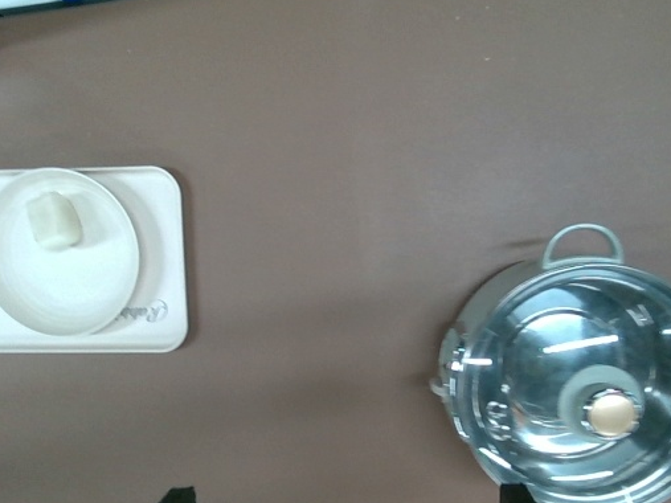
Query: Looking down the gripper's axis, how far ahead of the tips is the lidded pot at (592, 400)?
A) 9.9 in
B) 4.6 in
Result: A
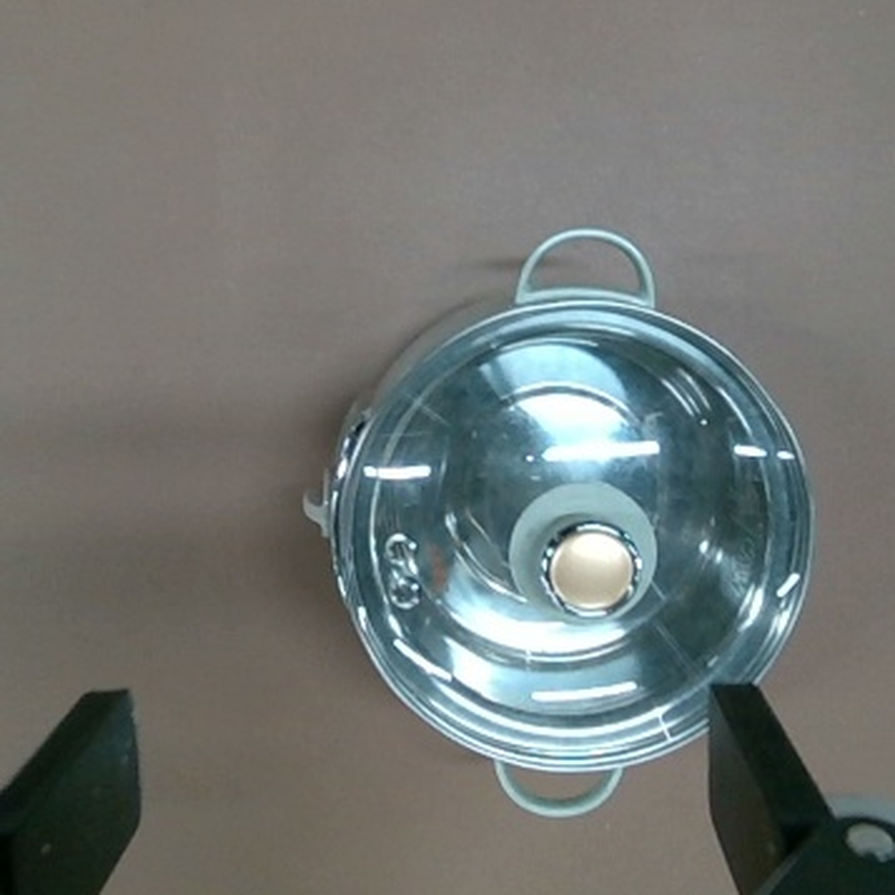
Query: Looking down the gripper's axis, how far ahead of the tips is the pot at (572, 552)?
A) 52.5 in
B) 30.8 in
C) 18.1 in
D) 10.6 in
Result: D
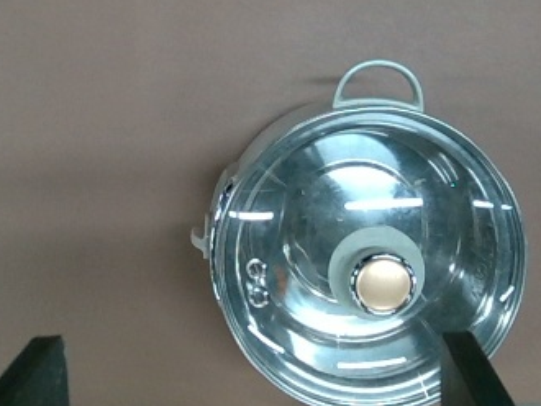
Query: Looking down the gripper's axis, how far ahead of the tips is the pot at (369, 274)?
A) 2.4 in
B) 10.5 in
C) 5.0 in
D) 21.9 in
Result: B
